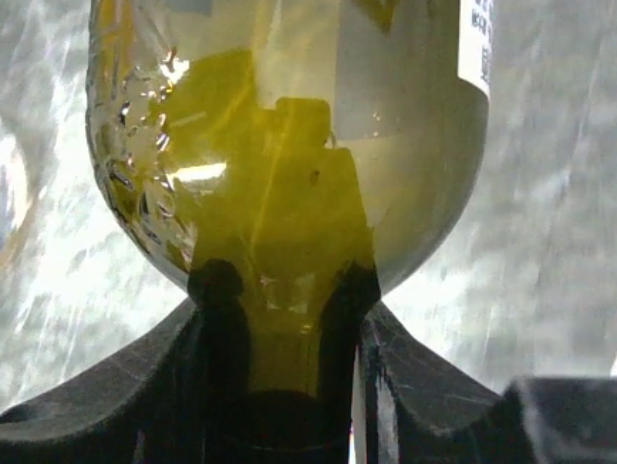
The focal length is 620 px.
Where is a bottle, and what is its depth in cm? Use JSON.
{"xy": [292, 19], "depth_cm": 9.3}
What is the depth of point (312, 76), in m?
0.094
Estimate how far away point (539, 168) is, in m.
0.181
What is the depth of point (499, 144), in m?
0.186
